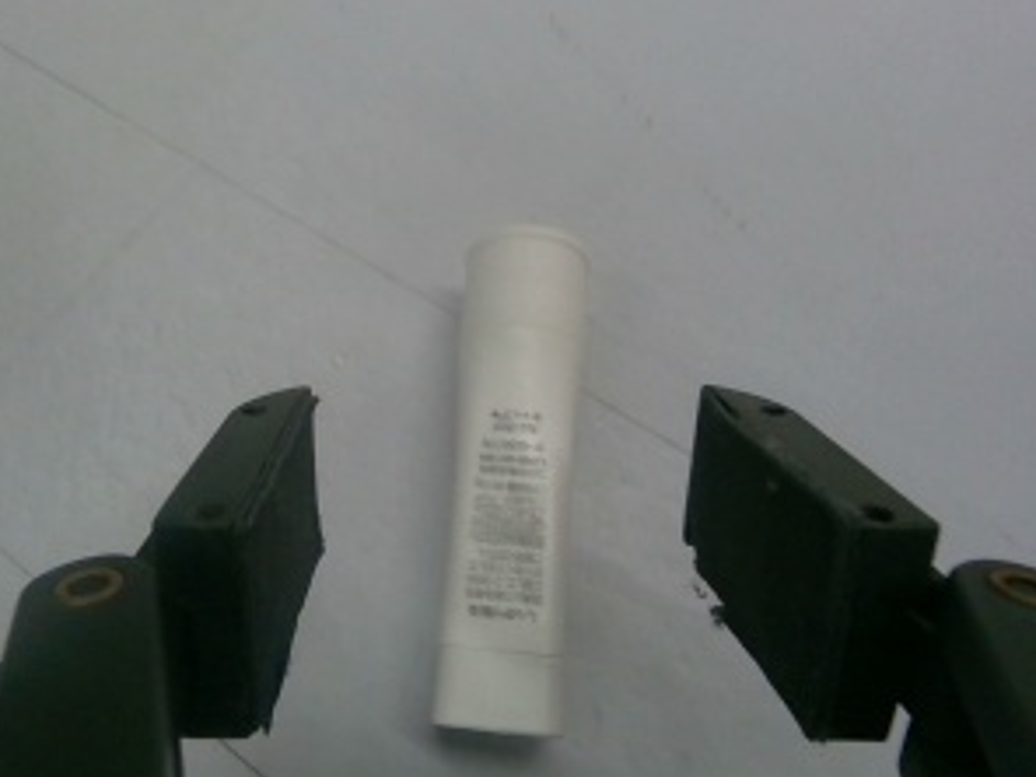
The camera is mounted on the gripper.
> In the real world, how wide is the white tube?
1.8 cm
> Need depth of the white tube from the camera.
12.7 cm
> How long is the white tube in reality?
8.9 cm
